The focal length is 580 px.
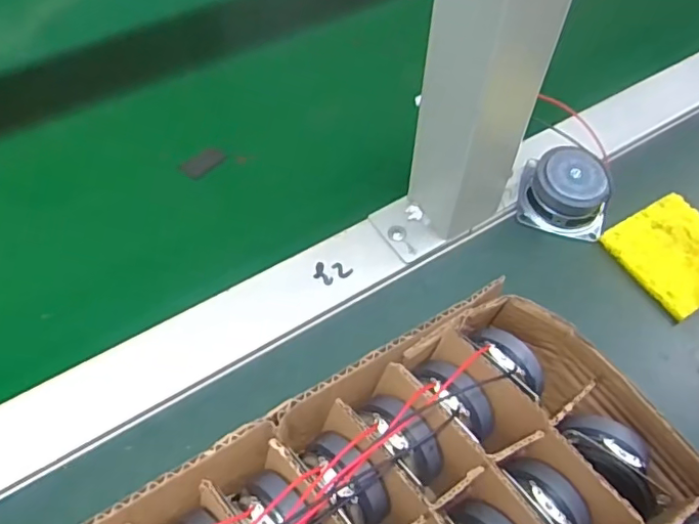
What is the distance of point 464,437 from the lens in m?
0.225

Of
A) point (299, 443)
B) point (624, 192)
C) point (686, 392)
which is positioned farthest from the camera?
point (624, 192)

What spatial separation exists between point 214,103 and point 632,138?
27.8 cm

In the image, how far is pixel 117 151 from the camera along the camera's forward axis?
1.210ft

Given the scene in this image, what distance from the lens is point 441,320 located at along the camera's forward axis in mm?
249

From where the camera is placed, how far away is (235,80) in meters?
0.406

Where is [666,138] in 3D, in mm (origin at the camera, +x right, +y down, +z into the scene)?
(216, -83, 386)

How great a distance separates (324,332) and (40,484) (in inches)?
5.73

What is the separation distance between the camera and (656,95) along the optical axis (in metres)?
0.407

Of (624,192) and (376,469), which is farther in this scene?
(624,192)

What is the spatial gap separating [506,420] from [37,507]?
21.2 cm

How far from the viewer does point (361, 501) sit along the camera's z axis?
224 mm

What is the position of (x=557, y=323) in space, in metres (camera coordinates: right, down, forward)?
(0.094, 0.028, 0.255)

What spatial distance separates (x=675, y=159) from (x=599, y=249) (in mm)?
103

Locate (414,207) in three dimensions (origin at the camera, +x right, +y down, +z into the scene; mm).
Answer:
(40, -32, 345)

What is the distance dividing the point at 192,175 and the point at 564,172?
222 millimetres

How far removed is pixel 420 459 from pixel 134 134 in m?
0.263

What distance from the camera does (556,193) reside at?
0.325m

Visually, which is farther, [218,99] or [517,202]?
[218,99]

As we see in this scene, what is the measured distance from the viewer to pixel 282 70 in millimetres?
418

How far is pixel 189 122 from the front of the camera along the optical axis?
382 mm

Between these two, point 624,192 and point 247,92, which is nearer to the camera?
point 624,192

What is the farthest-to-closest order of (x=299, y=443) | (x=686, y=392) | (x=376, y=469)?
(x=686, y=392), (x=299, y=443), (x=376, y=469)
